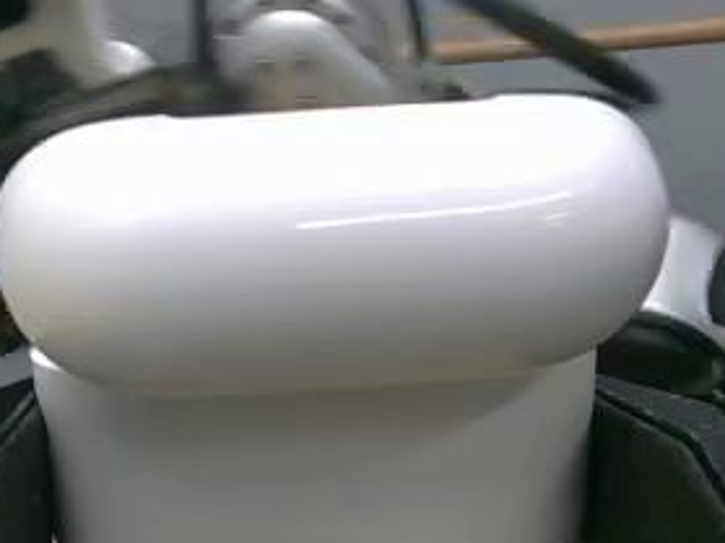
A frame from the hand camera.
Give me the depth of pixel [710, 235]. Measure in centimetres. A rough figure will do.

Close to 36 centimetres.

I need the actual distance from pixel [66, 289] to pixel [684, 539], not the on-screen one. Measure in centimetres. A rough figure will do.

Approximately 5 centimetres.

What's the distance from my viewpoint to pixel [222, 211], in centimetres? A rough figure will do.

The depth is 7 centimetres.

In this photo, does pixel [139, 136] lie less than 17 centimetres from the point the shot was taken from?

yep

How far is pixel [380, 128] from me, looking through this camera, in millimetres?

The camera is 80 millimetres from pixel [380, 128].

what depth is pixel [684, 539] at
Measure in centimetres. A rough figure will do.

Estimated at 8 centimetres.

